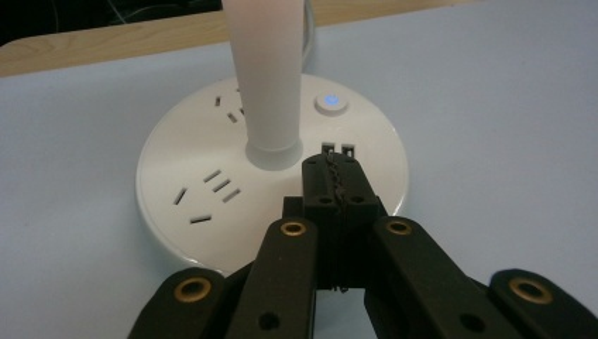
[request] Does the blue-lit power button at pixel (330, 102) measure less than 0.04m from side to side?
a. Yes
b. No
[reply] a. Yes
